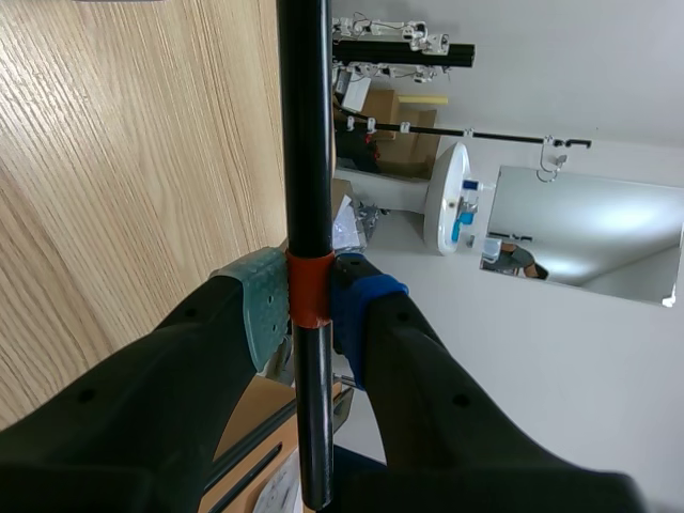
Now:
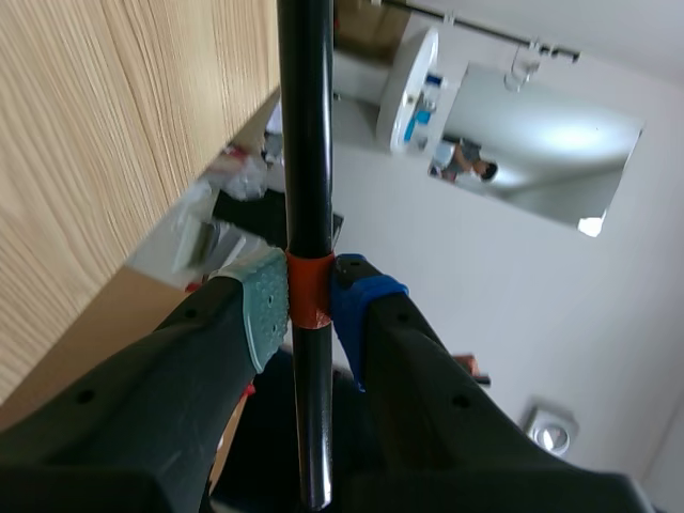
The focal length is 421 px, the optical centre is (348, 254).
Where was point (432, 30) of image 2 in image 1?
[459, 145]
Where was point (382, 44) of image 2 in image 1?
[418, 163]
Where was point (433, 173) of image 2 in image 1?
[485, 268]
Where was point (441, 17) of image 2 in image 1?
[462, 133]
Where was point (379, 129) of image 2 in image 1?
[427, 234]
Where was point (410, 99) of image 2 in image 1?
[451, 204]
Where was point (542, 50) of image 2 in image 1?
[556, 144]
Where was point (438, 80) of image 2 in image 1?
[475, 184]
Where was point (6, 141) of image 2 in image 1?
[179, 222]
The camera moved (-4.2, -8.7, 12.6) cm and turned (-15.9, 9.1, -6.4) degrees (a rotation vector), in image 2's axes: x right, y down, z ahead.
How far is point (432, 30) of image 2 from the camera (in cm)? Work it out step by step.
In image 1: (459, 145)
Lens distortion: small
With the camera's turn undone = (459, 145) rotated by (15.9, -9.1, 6.4) degrees = (417, 24)
Shift in x = 417 - 432 = -15 px
Pixels from centre = 417 - 348 = 69 px
Depth = (focal length * move right - pixels from centre * move ahead) / shift = (421 * (-4.2) - 69 * 12.6) / (-15) = (-1768.2 - 869.4) / (-15) = -2637.6 / (-15) = 175.8 cm
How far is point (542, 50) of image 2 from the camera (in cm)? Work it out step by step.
In image 1: (556, 144)
Lens distortion: small
With the camera's turn undone = (556, 144) rotated by (15.9, -9.1, 6.4) degrees = (513, 41)
Shift in x = 513 - 542 = -29 px
Pixels from centre = 513 - 348 = 165 px
Depth = (focal length * move right - pixels from centre * move ahead) / shift = (421 * (-4.2) - 165 * 12.6) / (-29) = (-1768.2 - 2079) / (-29) = -3847.2 / (-29) = 132.7 cm
